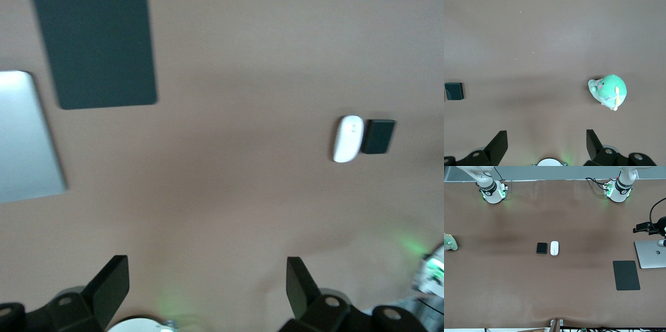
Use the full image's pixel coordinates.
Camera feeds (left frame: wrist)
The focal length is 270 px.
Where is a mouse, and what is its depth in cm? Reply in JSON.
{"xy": [347, 138], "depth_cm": 61.2}
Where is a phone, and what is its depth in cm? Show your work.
Location: (378, 136)
Opposite edges: (374, 153), (381, 119)
Apparent size = sqrt((381 - 374)**2 + (153 - 119)**2) = 35 px
Actual size ~ 8.3 cm
Depth = focal length * actual size / apparent size = 270 * 8.3 / 35 = 64.0 cm
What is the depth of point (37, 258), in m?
0.53
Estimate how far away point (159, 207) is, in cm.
56.5
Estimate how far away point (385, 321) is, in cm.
9.2
